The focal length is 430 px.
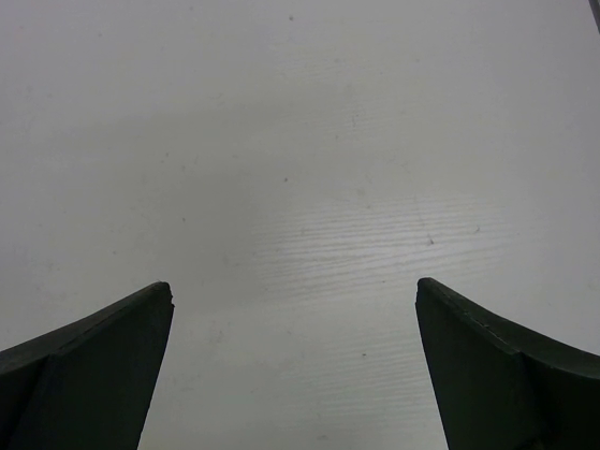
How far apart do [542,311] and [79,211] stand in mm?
367

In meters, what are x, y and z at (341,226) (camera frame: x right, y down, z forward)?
(0.033, 0.001, 0.330)

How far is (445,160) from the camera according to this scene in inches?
13.35

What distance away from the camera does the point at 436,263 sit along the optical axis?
1.044 feet

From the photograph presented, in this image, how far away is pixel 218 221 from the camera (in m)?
0.336

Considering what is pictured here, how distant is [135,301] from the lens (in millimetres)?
123

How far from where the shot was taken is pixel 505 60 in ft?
1.181

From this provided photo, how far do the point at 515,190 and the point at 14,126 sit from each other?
42.2 cm

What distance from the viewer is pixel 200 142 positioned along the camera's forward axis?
355 millimetres

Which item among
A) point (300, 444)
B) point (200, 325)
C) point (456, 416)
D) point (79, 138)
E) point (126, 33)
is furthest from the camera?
point (126, 33)

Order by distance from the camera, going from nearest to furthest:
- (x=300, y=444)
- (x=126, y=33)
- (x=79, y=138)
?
(x=300, y=444)
(x=79, y=138)
(x=126, y=33)

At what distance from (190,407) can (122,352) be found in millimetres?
216

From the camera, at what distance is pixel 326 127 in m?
0.352

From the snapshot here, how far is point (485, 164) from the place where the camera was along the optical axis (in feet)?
1.104

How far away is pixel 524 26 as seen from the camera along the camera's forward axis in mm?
368

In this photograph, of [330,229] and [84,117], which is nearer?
[330,229]

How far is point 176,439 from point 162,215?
16.7cm

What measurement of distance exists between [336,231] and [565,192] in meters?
0.183

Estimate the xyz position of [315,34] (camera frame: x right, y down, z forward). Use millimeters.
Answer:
(13, -167, 376)

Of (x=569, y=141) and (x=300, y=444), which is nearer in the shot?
(x=300, y=444)

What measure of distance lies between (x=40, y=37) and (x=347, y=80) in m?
0.283

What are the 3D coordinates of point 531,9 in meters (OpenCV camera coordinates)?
(0.205, -0.191, 0.372)
